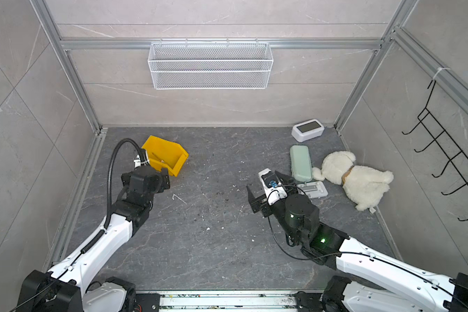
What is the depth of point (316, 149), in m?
1.15
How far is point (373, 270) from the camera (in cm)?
49.6
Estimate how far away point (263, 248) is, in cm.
86.8
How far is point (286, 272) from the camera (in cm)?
81.9
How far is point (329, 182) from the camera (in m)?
1.02
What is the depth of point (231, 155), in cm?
112.6
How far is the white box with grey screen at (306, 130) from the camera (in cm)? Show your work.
True size ≈ 15.6 cm
Edges: (291, 135), (322, 124)
Size in pixels = sqrt((322 - 291)^2 + (135 - 124)^2) = 33 px
Focal length ≈ 250 px
Depth = focal length * true size / size in pixels = 250 * 15.6 / 33 = 118.2 cm
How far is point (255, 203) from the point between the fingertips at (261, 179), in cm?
9.9
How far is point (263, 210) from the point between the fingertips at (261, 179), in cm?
11.0
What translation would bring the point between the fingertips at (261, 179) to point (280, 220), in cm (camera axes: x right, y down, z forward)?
2.4, 9.4, -11.4
